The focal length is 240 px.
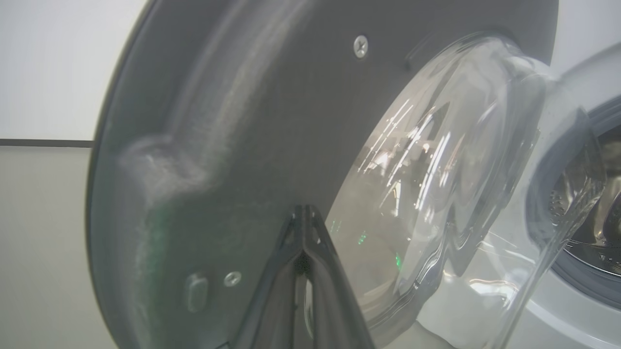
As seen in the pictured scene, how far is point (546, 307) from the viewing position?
36.2cm

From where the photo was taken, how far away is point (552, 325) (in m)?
0.356

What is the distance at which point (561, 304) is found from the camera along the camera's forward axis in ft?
1.151
